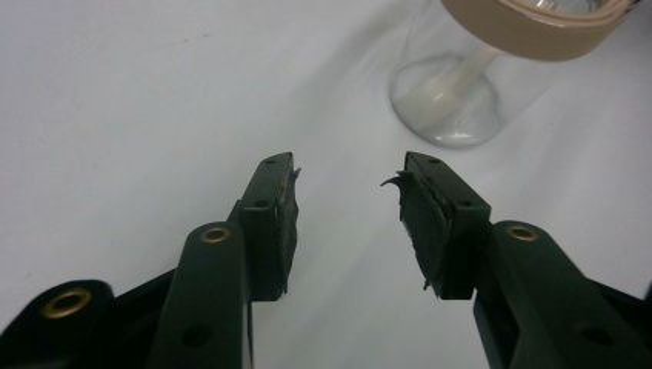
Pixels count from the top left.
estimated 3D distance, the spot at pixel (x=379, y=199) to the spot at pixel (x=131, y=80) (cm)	16.5
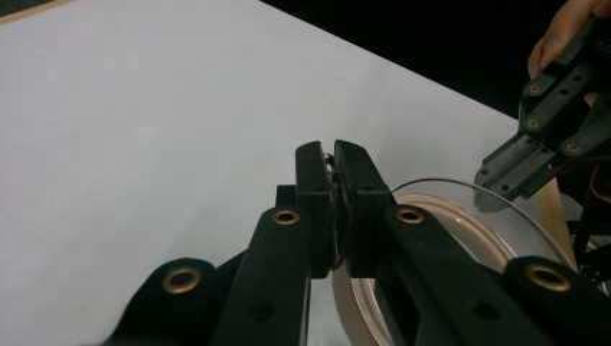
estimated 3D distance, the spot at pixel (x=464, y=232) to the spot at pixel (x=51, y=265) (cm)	20.7
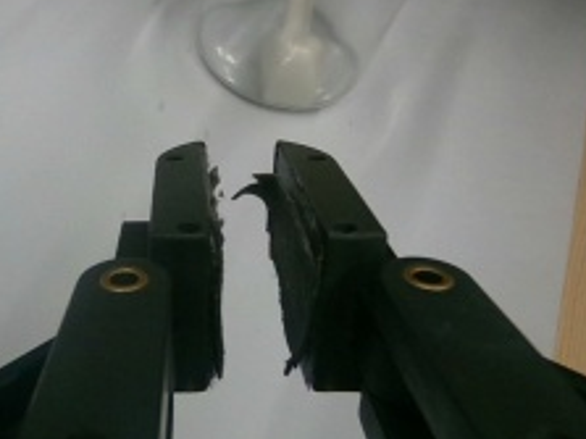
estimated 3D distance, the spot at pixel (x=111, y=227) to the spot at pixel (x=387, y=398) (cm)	14.3
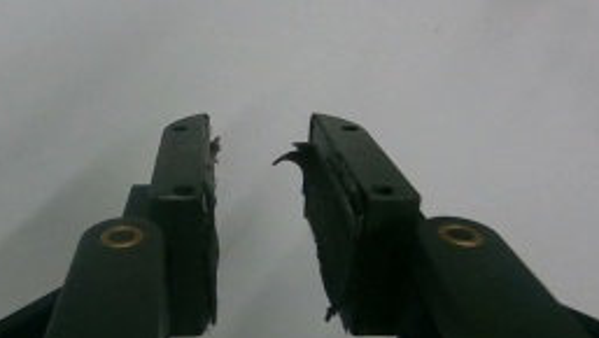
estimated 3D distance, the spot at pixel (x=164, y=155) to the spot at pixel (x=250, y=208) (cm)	5.0
